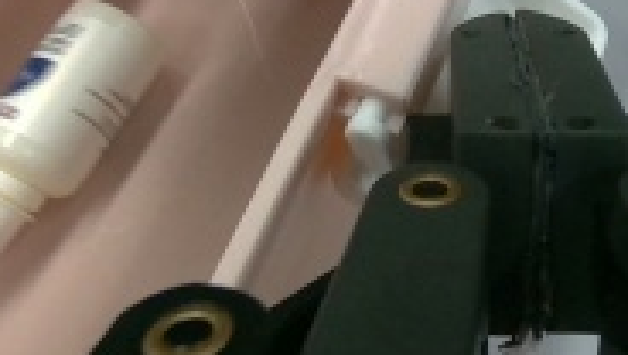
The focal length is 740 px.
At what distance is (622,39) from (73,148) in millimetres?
167

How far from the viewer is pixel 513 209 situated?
82 millimetres

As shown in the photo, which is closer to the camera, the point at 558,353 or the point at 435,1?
the point at 435,1

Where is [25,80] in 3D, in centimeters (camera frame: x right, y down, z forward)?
(-7.8, -2.8, 22.2)

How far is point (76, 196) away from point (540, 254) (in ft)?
0.593

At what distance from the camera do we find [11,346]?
221mm

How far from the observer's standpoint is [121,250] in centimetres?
22.7

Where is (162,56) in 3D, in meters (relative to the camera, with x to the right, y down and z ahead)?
(-0.048, -0.040, 0.250)

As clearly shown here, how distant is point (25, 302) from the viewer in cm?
22.6

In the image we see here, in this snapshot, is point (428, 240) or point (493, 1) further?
point (493, 1)

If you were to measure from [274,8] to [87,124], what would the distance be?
0.070 meters

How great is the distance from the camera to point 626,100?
0.697 ft

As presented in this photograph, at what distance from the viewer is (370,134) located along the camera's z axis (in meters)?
0.083

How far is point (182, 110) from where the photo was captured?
0.243m

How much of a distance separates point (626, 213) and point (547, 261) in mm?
15

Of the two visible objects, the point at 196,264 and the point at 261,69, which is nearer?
the point at 196,264

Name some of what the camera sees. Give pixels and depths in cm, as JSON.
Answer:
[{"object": "white latch", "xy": [544, 1], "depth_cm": 10.1}]

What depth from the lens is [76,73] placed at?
0.734ft
